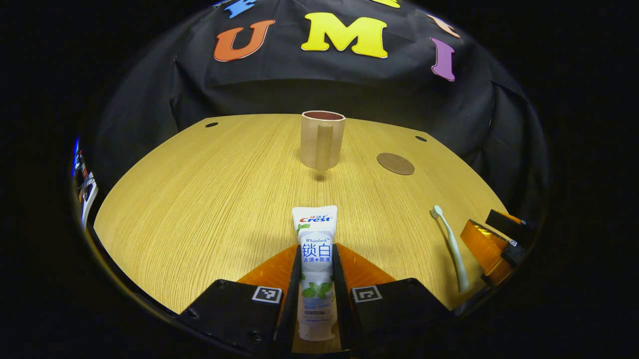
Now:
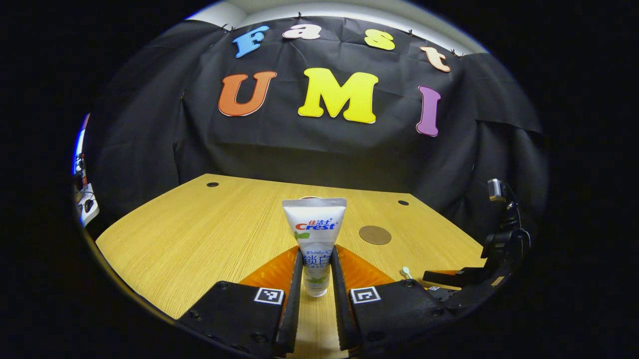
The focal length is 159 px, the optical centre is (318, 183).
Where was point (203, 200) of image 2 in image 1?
[201, 140]
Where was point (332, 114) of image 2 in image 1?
[339, 48]
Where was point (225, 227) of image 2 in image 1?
[221, 159]
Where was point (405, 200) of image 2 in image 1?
[422, 137]
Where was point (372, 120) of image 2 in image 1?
[384, 56]
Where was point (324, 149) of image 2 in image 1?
[332, 79]
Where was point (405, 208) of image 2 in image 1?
[424, 144]
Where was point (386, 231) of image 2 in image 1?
[407, 161]
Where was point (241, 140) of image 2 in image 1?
[240, 79]
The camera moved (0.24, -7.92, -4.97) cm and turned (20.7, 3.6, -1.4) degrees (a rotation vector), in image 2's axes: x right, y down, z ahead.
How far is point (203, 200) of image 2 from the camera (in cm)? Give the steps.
In image 1: (201, 140)
Lens distortion: too large to triangulate
Depth by eye ≈ 41.3 cm
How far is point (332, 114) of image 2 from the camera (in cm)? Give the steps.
In image 1: (339, 48)
Lens distortion: too large to triangulate
Depth by eye ≈ 61.0 cm
